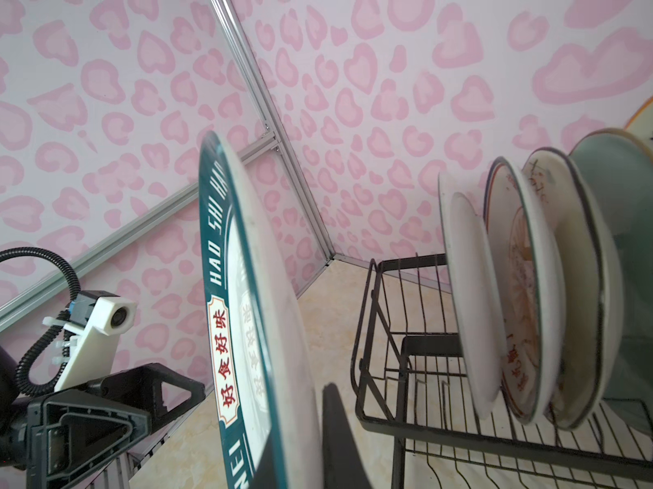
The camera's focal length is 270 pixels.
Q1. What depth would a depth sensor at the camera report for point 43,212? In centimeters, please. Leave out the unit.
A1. 46.8

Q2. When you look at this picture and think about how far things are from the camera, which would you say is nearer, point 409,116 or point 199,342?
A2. point 409,116

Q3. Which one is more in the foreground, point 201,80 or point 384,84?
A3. point 384,84

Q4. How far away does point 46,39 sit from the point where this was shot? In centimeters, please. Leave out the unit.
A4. 44.1

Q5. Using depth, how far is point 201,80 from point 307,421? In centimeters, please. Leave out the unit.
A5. 73.2

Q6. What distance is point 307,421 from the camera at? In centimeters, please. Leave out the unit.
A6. 6.5

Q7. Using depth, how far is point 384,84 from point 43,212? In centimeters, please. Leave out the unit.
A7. 65.8

